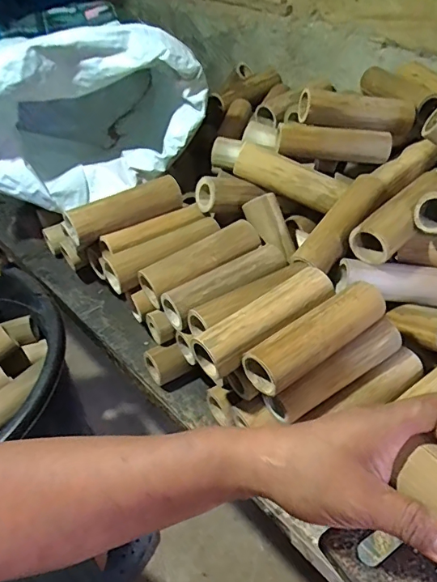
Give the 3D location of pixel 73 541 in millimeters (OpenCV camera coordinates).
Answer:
(-94, 163, 296)

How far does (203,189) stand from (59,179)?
30.0cm

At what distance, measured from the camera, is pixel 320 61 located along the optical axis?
3.325 ft

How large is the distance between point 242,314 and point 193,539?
2.376ft

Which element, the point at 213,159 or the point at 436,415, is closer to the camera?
the point at 436,415

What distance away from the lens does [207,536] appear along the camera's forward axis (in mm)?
1014

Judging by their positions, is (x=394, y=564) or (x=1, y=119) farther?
(x=1, y=119)

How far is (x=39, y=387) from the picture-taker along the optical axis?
64.7 centimetres

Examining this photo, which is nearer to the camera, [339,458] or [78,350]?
[339,458]

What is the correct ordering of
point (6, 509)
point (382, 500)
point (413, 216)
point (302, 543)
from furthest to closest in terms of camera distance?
point (413, 216), point (302, 543), point (6, 509), point (382, 500)

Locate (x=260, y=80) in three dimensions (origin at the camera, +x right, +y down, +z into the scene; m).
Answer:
(0.093, -0.470, 1.037)

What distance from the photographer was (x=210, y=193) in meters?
0.72

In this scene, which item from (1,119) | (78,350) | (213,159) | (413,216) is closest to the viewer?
(413,216)

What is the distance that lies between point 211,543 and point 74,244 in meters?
0.72

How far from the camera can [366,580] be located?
264 millimetres

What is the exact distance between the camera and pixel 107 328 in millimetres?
747

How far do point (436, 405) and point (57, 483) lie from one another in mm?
248

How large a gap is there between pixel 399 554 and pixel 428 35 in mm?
878

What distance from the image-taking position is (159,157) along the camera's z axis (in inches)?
33.58

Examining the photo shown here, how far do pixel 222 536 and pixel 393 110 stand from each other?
91.7 centimetres

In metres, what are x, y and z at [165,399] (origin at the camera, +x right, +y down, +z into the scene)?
(-0.076, 0.155, 0.653)

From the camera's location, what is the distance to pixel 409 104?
71.7 centimetres

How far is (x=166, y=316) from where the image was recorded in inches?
24.86
